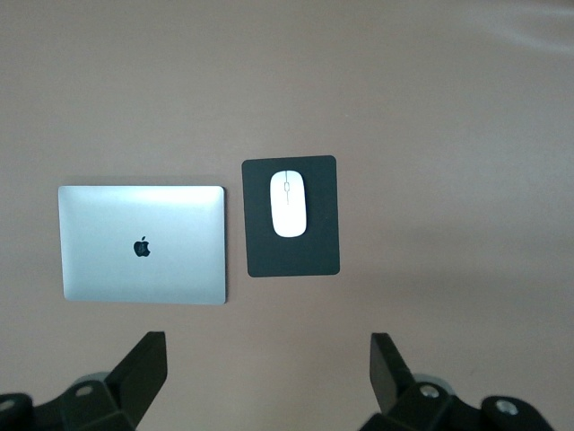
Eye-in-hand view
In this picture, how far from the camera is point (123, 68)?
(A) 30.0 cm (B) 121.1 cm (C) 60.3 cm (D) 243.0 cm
C
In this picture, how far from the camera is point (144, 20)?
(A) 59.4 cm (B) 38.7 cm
A
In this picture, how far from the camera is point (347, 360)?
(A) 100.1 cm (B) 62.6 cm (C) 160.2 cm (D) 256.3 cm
B
